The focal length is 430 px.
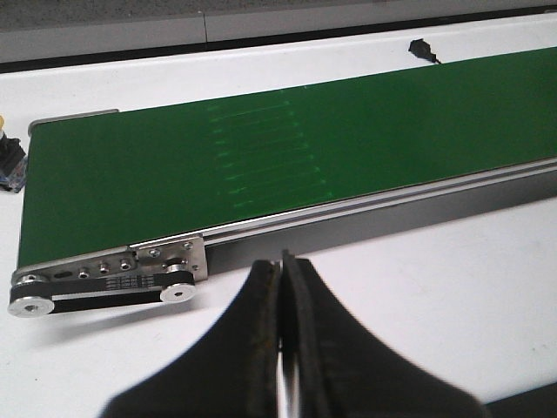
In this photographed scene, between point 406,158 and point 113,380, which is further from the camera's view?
point 406,158

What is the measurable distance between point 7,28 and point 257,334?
577 mm

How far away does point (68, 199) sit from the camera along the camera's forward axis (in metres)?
0.34

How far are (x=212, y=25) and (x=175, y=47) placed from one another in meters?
0.06

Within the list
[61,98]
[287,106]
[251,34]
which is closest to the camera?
[287,106]

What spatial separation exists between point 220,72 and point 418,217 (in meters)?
0.32

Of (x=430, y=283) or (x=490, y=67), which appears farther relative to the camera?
(x=490, y=67)

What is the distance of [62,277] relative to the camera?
0.31 metres

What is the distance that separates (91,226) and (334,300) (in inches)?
11.14

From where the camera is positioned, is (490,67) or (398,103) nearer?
(398,103)

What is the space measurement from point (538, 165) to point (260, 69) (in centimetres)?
35.0

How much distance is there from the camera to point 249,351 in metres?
0.07

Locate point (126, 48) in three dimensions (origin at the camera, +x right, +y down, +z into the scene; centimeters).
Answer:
(-20.2, -18.9, 57.1)

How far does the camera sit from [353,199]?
0.36 m

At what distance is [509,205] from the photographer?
1.478 feet

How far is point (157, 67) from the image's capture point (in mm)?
570

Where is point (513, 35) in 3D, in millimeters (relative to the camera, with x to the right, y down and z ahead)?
(361, -240, 667)

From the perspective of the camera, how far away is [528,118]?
0.43m

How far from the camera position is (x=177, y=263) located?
338mm

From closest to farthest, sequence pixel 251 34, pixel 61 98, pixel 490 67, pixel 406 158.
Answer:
pixel 406 158, pixel 490 67, pixel 61 98, pixel 251 34

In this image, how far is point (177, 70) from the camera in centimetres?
56.7

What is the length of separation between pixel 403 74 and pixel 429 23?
10.24 inches

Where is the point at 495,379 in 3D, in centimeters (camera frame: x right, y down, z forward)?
(17.0, 14.7, 34.0)
